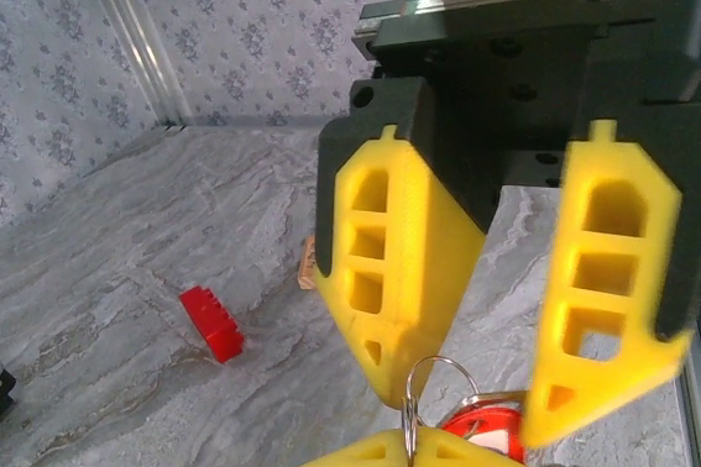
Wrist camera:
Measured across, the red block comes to 1 inch.
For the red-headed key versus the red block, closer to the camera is the red-headed key.
